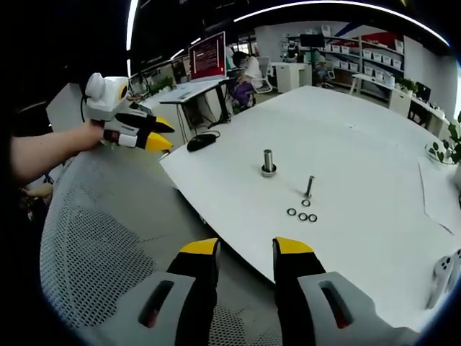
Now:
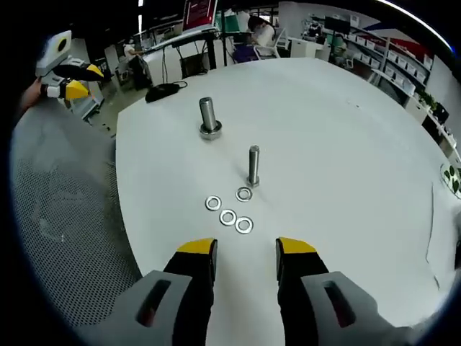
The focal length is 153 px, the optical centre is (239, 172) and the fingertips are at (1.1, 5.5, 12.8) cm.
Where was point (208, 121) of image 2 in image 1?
[268, 165]
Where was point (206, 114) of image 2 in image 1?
[268, 161]
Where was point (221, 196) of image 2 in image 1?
[294, 207]
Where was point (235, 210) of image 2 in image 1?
[305, 212]
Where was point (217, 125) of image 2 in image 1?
[273, 167]
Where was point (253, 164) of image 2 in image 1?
[310, 186]
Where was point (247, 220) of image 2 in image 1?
[313, 216]
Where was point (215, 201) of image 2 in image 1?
[293, 210]
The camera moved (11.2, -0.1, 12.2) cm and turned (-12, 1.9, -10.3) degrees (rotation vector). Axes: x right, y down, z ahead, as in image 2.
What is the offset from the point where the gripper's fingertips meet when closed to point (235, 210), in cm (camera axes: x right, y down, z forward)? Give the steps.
Same point in image 1: (305, 212)
Lens distortion: too large to triangulate
Depth ≈ 16.4 cm
Right of the camera = (x - centre x) × depth / focal length = (235 - 239) × 16.4 / 153 = -0.4 cm
Down from the camera = (y - centre y) × depth / focal length = (210 - 172) × 16.4 / 153 = 4.1 cm
Offset = (right, down, depth) - fingertips = (-0.4, 4.1, 16.4) - (1.1, 5.5, 12.8) = (-1.5, -1.4, 3.6) cm
Would the fingertips close on that exact spot? no
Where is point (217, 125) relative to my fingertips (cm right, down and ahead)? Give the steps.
Same point in image 1: (273, 167)
Lens distortion: small
Without the rotation = (273, 167) rotated by (12, -1.9, 10.3) degrees = (272, 140)
Disparity in x = 272 - 217 = 55 px
Pixels from centre = 272 - 239 = 33 px
Depth = (focal length × move right - pixels from centre × move ahead) / disparity = (153 × 11.2 - 33 × 12.2) / 55 = (1713.6 - 402.6) / 55 = 1311 / 55 = 23.8 cm
Right of the camera ≈ -3.6 cm
Down from the camera ≈ -7.6 cm
Offset = (right, down, depth) - fingertips = (-3.6, -7.6, 23.8) - (1.1, 5.5, 12.8) = (-4.7, -13.1, 11.0) cm
Would the fingertips close on that exact spot? no
